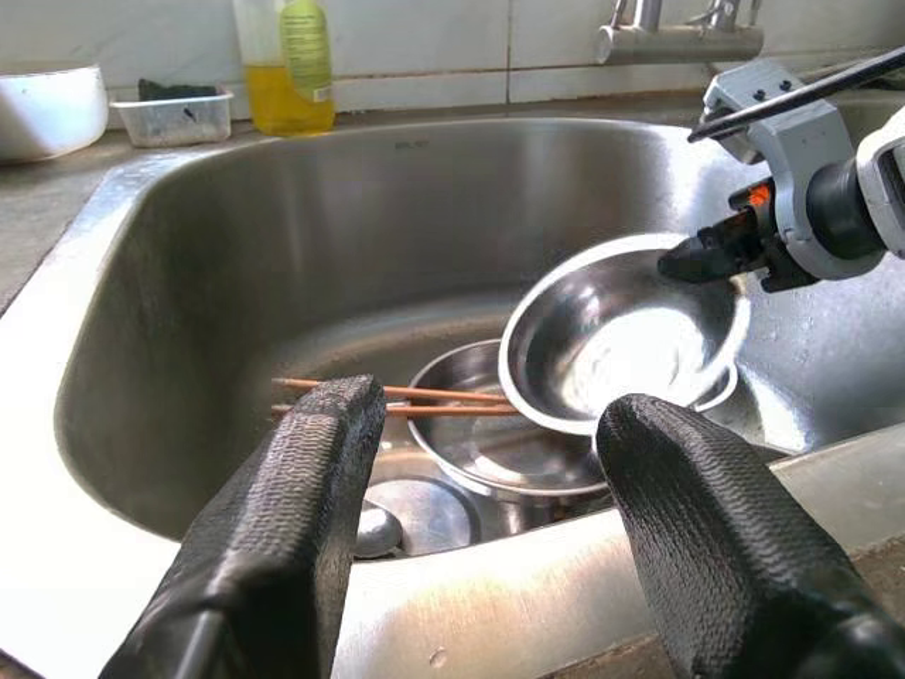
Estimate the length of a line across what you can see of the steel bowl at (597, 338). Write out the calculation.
True size ≈ 15.3 cm
Edge pixels: (499, 369), (742, 294)
Size in pixels = √((742 - 499)² + (369 - 294)²) = 254 px
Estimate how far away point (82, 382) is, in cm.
17.9
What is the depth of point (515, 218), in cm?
56.3
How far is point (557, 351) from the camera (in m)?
0.40
